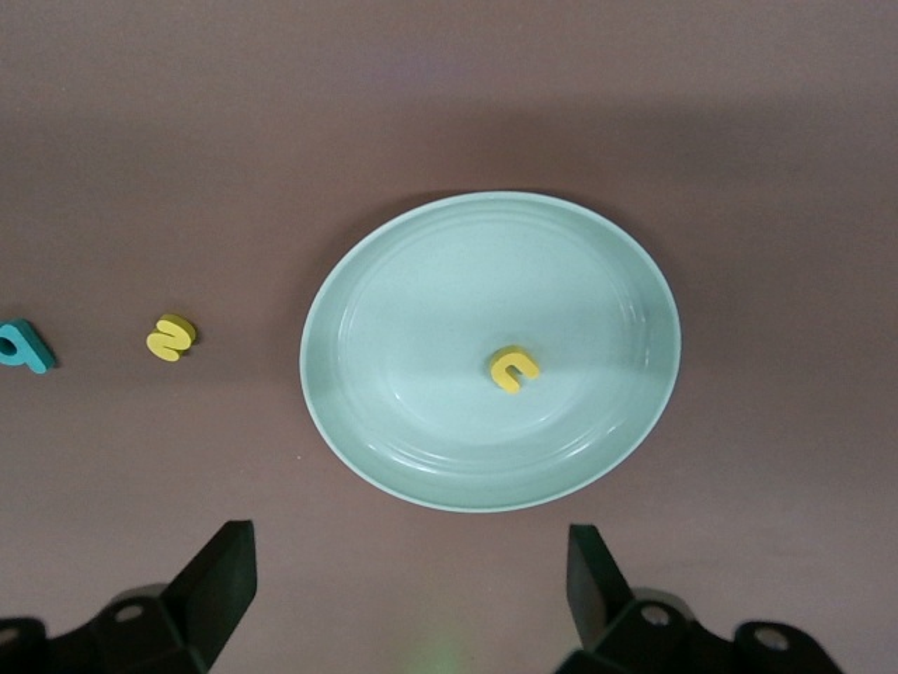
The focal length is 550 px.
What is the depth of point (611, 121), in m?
0.25
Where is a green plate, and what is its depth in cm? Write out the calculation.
Location: (423, 294)
Edge pixels: (300, 351), (679, 351)
Size in the image = 679 − 300 = 379 px
Real size ≈ 19.3 cm
Depth = focal length × real size / size in the image = 550 × 19.3 / 379 = 28.0 cm
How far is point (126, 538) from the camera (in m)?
0.38
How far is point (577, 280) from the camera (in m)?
0.28
